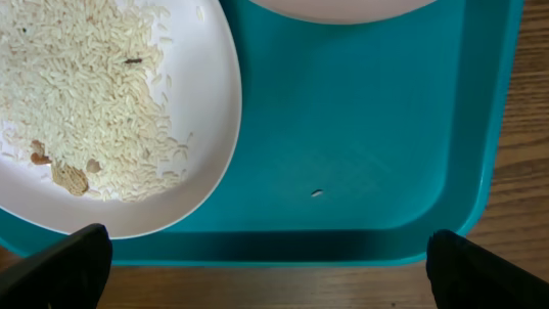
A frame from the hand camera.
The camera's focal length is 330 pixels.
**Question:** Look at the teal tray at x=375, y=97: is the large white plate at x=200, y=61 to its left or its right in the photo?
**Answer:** left

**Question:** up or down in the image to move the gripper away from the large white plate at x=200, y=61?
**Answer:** down

